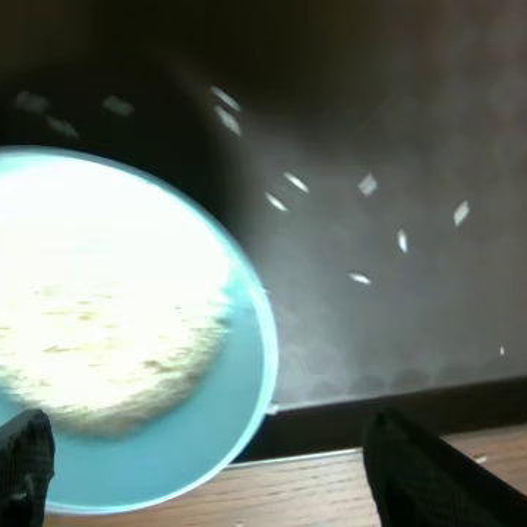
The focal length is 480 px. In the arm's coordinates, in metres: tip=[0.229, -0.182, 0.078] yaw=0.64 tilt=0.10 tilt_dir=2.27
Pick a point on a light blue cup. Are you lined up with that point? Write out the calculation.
Light blue cup: pixel (122, 475)
Going straight down, the gripper lands at: (207, 288)
Offset right in the picture ≈ -0.028 m
Offset up in the picture ≈ -0.061 m
Picture right, in the arm's axes = (cos(yaw), sin(yaw)) = (cos(0.64), sin(0.64)) = (0.802, 0.597)
Picture up, in the arm's axes = (-sin(yaw), cos(yaw)) = (-0.597, 0.802)
Move = offset right · picture right + offset up · picture up = -0.028 · (0.802, 0.597) + (-0.061) · (-0.597, 0.802) = (0.014, -0.066) m
New position = tip + move = (0.229, -0.182) + (0.014, -0.066) = (0.243, -0.248) m
Distance to move = √(0.014² + (-0.066)²) = 0.067 m
Lined up (within 0.02 m)? 0.067 ≥ 0.02, so no
